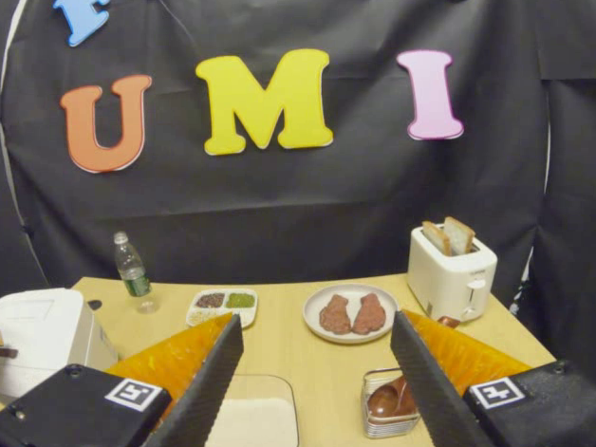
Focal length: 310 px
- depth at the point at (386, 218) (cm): 85.6
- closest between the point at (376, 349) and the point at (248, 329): point at (376, 349)
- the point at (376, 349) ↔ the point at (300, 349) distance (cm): 14.3
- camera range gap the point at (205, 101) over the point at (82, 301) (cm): 35.1
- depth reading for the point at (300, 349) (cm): 53.9
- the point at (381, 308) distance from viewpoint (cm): 61.5
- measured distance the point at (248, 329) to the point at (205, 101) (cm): 66.1
